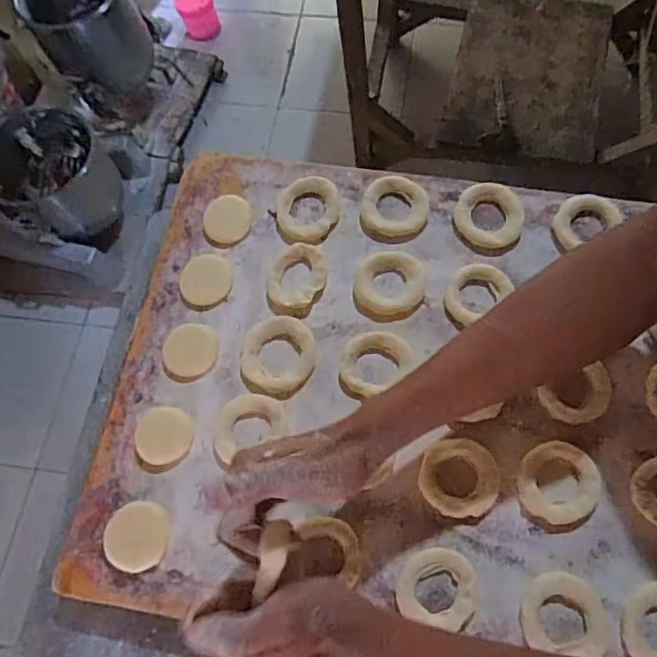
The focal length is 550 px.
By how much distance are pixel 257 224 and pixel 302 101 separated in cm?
139.8

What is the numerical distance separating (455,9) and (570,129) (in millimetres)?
570

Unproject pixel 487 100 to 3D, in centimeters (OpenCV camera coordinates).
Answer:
(46.7, -66.1, 157.8)

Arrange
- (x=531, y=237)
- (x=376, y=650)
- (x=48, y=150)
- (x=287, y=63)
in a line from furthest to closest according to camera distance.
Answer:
(x=287, y=63)
(x=48, y=150)
(x=531, y=237)
(x=376, y=650)

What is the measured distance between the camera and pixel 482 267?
500mm

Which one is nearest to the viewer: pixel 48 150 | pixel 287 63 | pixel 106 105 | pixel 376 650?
pixel 376 650

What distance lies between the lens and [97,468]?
1.638ft

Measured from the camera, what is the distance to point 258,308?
525 mm

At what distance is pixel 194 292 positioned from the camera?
1.761ft

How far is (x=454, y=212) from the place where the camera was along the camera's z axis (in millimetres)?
522

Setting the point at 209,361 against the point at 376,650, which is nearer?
the point at 376,650

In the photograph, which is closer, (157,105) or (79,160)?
(79,160)

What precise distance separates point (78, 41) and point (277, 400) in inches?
60.09

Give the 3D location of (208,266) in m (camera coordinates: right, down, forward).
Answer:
(-0.111, -0.059, 0.545)

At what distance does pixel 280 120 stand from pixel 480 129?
2.122ft

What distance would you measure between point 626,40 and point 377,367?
5.679ft

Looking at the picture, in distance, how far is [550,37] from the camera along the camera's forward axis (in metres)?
1.641

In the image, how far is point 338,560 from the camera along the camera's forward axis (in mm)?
432

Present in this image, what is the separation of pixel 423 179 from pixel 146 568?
0.425m

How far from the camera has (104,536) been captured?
46.3 cm

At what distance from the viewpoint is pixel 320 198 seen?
55.1 cm

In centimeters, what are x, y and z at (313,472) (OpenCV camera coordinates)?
(-0.7, 8.5, 32.6)

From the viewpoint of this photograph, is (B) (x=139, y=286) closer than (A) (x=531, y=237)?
No
